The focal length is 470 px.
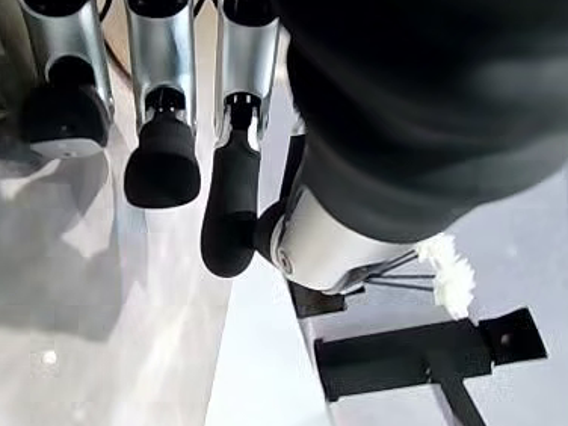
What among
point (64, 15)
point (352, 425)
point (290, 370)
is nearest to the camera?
point (64, 15)

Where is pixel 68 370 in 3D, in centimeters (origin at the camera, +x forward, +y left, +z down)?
(10.6, 5.1, 3.8)

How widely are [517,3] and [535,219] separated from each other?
1.589ft

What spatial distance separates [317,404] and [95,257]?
35.0 centimetres

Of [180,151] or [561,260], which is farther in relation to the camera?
[561,260]

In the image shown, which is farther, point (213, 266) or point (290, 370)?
point (290, 370)

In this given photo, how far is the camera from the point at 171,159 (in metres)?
0.127

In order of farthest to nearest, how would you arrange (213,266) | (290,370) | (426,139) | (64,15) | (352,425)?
(352,425)
(290,370)
(213,266)
(64,15)
(426,139)

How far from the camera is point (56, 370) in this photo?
0.102m

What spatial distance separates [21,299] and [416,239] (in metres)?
0.081

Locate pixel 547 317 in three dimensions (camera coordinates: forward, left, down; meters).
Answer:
(0.517, -0.270, 0.109)

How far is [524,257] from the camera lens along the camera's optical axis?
492 mm

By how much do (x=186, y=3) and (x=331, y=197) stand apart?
75 mm

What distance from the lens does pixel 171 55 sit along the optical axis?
0.128 m

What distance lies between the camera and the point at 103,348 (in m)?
0.122

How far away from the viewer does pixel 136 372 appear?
5.40 inches

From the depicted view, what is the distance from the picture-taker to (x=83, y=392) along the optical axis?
4.34 inches

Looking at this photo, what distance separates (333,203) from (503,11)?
0.042 meters

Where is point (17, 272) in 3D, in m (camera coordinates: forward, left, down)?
(0.095, 0.057, 0.013)

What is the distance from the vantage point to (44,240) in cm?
10.6

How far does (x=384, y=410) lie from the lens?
1.828 ft

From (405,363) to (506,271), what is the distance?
145 millimetres
